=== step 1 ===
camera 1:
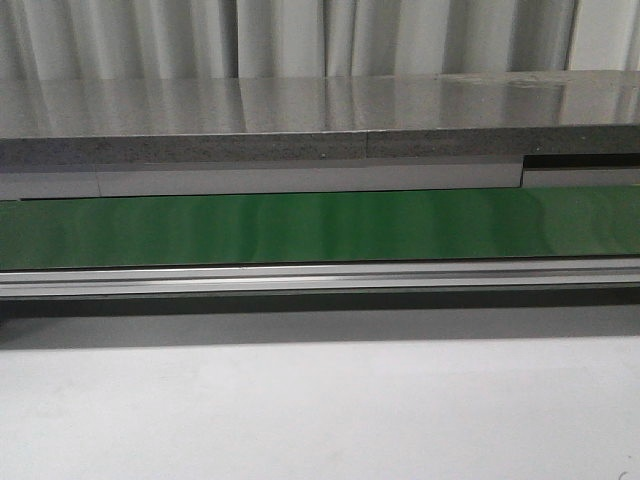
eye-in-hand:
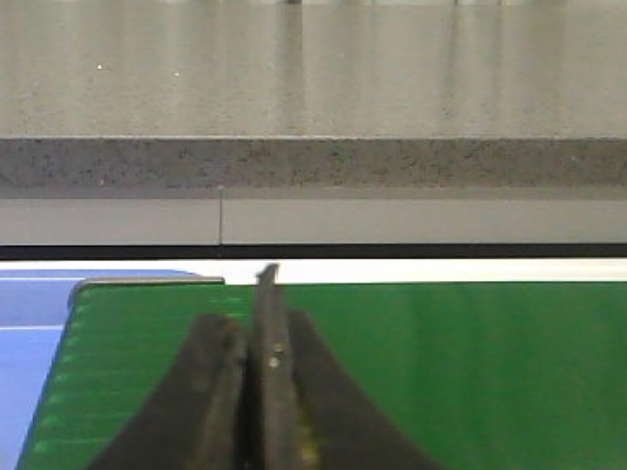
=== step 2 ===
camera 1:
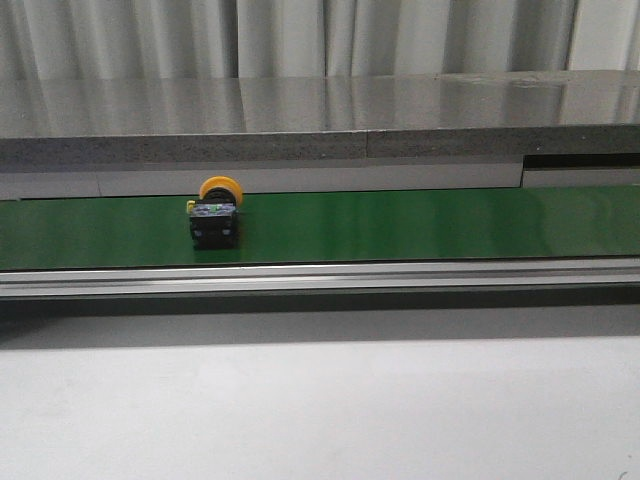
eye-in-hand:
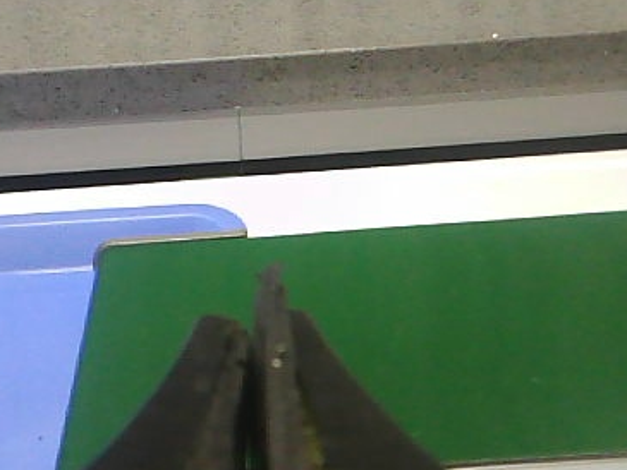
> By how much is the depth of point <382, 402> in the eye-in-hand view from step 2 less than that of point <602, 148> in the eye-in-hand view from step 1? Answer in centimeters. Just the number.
25.6
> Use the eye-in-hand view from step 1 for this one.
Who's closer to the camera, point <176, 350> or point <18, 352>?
point <176, 350>
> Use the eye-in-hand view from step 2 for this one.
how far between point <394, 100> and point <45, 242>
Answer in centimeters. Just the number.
25.2
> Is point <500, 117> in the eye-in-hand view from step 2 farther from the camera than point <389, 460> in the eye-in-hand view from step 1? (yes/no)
yes
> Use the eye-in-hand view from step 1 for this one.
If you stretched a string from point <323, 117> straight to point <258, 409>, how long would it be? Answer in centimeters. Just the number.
55.2
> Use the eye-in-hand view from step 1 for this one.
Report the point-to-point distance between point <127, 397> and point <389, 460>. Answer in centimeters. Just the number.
29.2
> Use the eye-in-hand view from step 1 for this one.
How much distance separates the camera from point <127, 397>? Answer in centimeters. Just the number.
35.2
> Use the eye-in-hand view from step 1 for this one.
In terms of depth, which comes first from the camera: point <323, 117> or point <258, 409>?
point <258, 409>
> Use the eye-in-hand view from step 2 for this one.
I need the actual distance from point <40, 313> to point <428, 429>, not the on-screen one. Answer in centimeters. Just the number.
25.6
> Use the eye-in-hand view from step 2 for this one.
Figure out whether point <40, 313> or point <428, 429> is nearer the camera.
point <428, 429>
